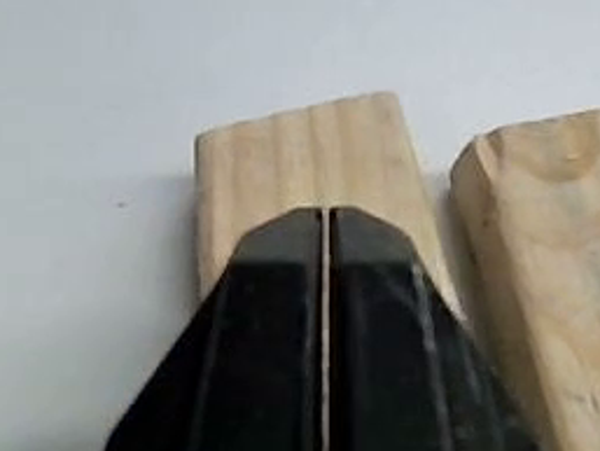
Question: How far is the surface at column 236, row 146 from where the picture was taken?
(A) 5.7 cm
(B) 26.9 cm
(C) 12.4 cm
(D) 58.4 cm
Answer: (C) 12.4 cm

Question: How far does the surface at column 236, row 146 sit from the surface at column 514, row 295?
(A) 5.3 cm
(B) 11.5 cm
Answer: (A) 5.3 cm

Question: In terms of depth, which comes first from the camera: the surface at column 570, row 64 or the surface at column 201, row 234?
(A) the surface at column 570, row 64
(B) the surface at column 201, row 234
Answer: (B) the surface at column 201, row 234

